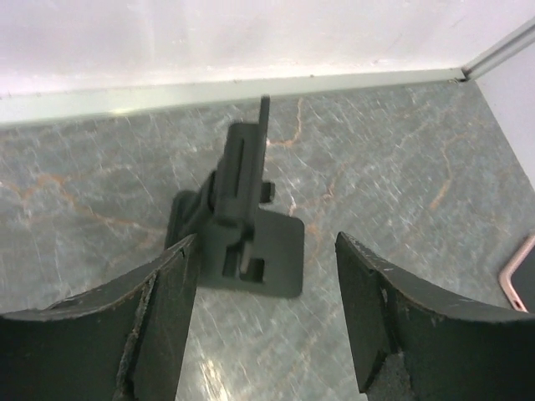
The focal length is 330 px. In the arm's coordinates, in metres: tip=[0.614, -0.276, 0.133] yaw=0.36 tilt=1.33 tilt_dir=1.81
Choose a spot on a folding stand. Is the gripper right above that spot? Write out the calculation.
Folding stand: at (246, 256)
Where the gripper would land: (227, 268)
Error right in the picture ≈ 0.007 m
Error up in the picture ≈ 0.006 m
Picture right, in the arm's axes = (cos(yaw), sin(yaw)) = (cos(0.36), sin(0.36)) = (0.936, 0.352)
Picture up, in the arm's axes = (-sin(yaw), cos(yaw)) = (-0.352, 0.936)
Move = error right · picture right + error up · picture up = 0.007 · (0.936, 0.352) + 0.006 · (-0.352, 0.936) = (0.004, 0.008) m
Target = tip + move = (0.614, -0.276) + (0.004, 0.008) = (0.618, -0.268) m
Distance to move = √(0.004² + 0.008²) = 0.009 m
Lined up (within 0.02 m)? 0.009 < 0.02, so yes
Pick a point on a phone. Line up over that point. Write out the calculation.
Phone: at (517, 276)
Where the gripper would land: (227, 268)
Error right in the picture ≈ 0.418 m
Error up in the picture ≈ 0.039 m (as if seen from straight overhead; perspective puts the point's pixel below the landing spot)
Picture right, in the arm's axes = (cos(yaw), sin(yaw)) = (cos(0.36), sin(0.36)) = (0.936, 0.352)
Picture up, in the arm's axes = (-sin(yaw), cos(yaw)) = (-0.352, 0.936)
Move = error right · picture right + error up · picture up = 0.418 · (0.936, 0.352) + 0.039 · (-0.352, 0.936) = (0.378, 0.184) m
Target = tip + move = (0.614, -0.276) + (0.378, 0.184) = (0.992, -0.092) m
Distance to move = √(0.378² + 0.184²) = 0.420 m
Lined up before the move (within 0.02 m)? 0.420 ≥ 0.02, so no
